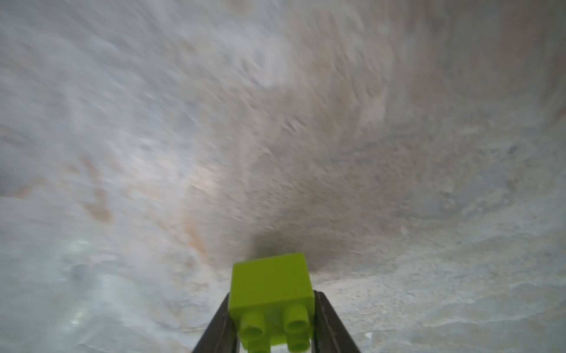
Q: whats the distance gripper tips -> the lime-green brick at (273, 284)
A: Roughly 2.3 cm.
